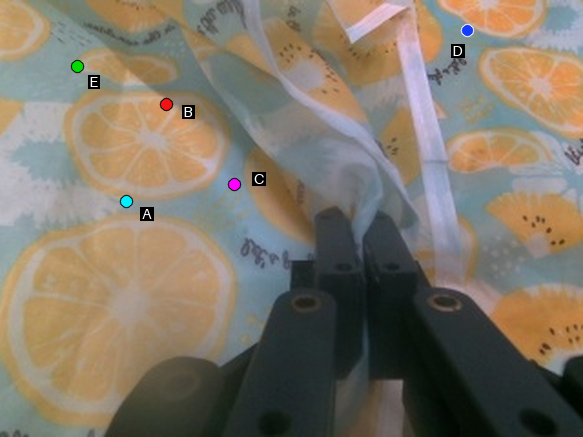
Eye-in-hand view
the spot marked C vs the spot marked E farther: the spot marked E
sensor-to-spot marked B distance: 12.2 cm
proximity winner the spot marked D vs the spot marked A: the spot marked A
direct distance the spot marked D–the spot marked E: 15.2 cm
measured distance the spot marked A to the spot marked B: 3.4 cm
